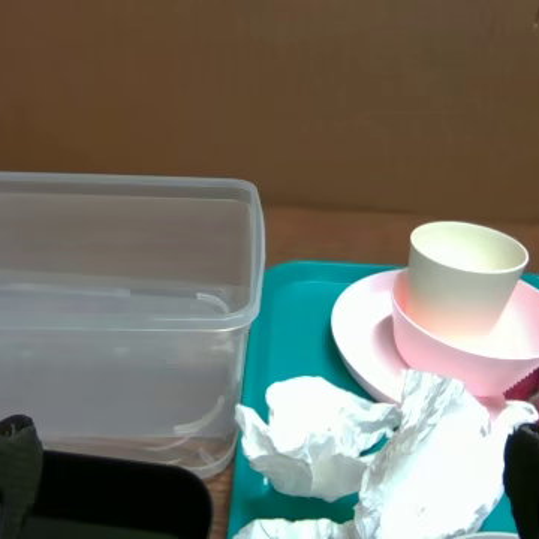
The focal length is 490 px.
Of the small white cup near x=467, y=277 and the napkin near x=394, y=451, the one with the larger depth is the small white cup.
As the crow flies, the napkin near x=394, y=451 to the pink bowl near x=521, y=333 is 7.9 inches.
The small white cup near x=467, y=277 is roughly 2.6 inches across.
